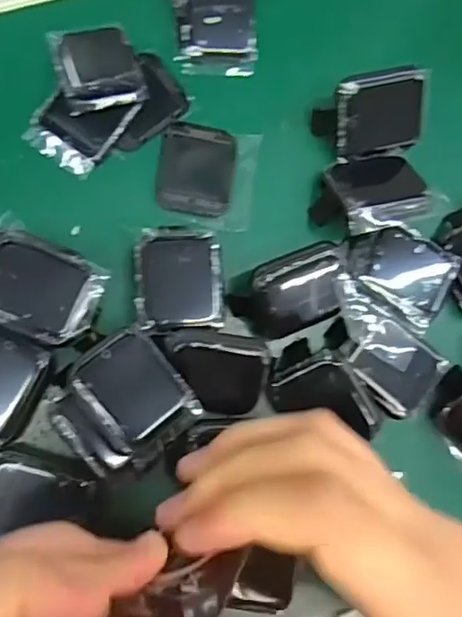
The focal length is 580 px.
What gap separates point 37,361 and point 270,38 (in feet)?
0.601

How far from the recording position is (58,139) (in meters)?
0.249

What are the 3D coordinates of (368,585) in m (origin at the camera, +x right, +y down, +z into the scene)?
(0.033, 0.067, 0.139)

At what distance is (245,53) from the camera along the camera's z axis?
0.274 meters

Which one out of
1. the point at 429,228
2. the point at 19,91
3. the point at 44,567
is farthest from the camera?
the point at 429,228

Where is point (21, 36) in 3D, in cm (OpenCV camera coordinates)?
(-9.2, -11.9, 25.3)

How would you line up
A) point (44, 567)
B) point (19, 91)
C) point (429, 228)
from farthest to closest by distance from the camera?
point (429, 228) → point (19, 91) → point (44, 567)

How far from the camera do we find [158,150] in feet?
0.852

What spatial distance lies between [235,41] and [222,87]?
0.021 metres

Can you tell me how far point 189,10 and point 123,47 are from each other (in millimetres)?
33

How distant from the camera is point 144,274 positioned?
0.235 meters

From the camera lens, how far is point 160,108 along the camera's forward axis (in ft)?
0.858

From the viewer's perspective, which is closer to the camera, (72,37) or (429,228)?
(72,37)

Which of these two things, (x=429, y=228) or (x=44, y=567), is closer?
(x=44, y=567)

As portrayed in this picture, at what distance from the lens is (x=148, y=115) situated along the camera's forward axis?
25.9 cm

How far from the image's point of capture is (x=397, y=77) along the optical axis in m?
0.262

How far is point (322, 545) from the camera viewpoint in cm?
14.2

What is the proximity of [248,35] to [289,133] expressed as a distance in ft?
0.158

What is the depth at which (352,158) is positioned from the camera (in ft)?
0.895

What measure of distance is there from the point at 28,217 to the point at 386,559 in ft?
0.622

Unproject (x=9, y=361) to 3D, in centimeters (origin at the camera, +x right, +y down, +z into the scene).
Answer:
(-8.6, 2.1, 22.0)

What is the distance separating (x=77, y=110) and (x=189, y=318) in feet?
0.330
